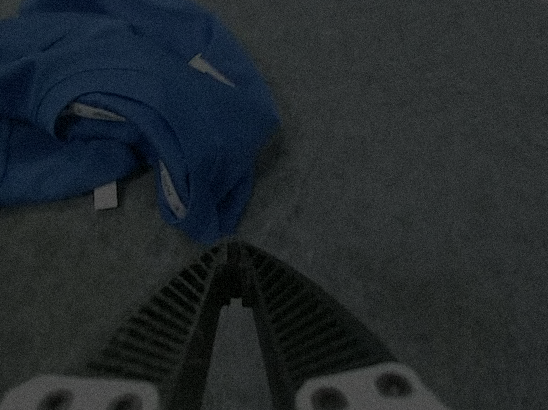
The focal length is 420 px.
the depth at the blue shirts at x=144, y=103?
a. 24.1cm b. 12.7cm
a

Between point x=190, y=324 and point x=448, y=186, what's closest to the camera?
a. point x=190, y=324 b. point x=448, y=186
a

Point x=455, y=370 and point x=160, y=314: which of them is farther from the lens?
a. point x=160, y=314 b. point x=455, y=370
b

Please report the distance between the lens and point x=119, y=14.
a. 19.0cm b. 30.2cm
b

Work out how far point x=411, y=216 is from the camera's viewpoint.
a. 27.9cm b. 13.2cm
a

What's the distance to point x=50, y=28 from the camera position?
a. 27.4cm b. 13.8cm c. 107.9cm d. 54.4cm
a

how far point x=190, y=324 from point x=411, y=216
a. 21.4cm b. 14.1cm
a

